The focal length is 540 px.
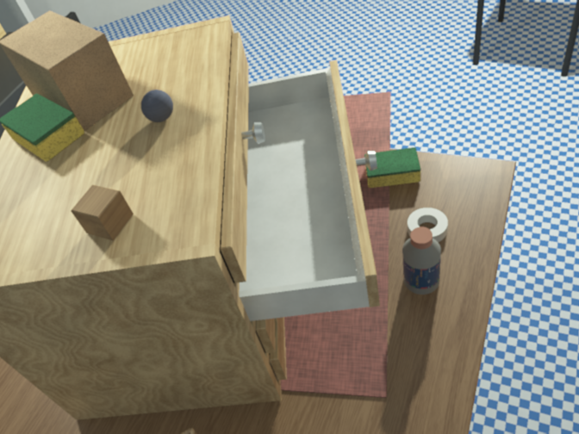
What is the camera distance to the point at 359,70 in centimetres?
279.5

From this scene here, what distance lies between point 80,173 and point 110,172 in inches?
1.62

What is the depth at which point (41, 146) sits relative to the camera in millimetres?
648

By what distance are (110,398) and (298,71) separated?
2.401 meters

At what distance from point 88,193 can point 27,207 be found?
11.6cm

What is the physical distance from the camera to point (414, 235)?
77.9 centimetres

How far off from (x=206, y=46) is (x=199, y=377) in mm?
462

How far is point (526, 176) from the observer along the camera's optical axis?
2.141m

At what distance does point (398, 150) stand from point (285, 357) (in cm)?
44.3

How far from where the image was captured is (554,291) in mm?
1805

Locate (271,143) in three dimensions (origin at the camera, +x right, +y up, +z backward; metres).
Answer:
(-0.028, 0.116, -0.855)

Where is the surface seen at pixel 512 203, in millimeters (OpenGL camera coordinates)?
(820, 50, -2067)

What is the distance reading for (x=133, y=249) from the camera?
0.539 m

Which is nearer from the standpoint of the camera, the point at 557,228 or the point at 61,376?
the point at 61,376

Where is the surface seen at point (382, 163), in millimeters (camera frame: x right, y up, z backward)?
(166, 97, -992)

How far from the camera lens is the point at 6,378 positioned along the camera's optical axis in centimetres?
87.0

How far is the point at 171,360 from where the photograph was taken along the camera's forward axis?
667 millimetres

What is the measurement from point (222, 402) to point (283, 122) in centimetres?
44.1

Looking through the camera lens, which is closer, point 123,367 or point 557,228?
point 123,367

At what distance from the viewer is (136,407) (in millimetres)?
770
